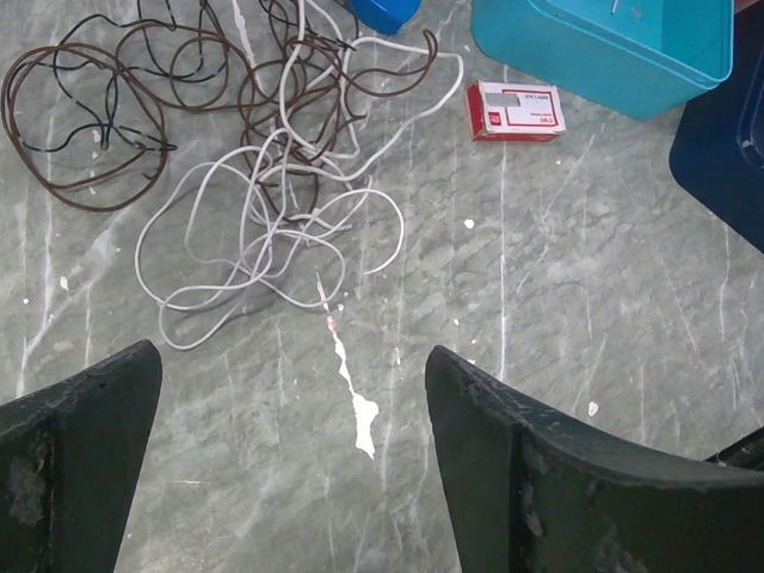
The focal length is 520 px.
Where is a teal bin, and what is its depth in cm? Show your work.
Position in the image: (632, 53)
Edges: (497, 59), (731, 59)
Apparent size = 731 − 497 = 234 px
Real size ≈ 17.1 cm
Distance from the camera = focal length × real size / apparent size = 520 × 17.1 / 234 = 38.0 cm
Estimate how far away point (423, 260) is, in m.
0.336
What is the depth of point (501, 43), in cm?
36.2
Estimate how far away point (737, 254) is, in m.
0.434
